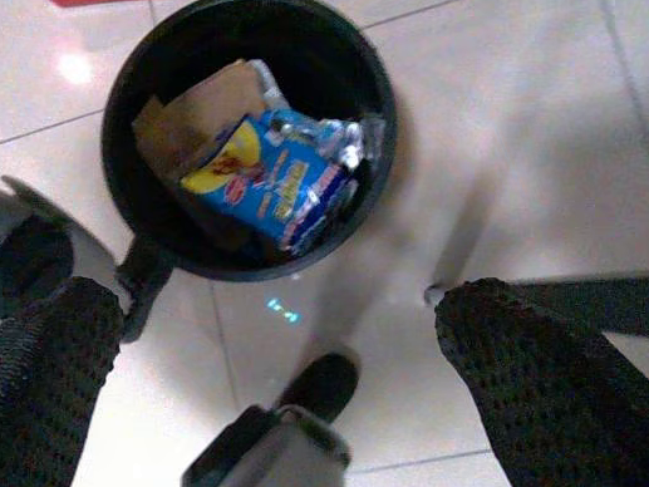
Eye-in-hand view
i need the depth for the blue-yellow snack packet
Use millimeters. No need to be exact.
Approx. 512 mm.
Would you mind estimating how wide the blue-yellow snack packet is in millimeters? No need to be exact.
Approx. 137 mm.
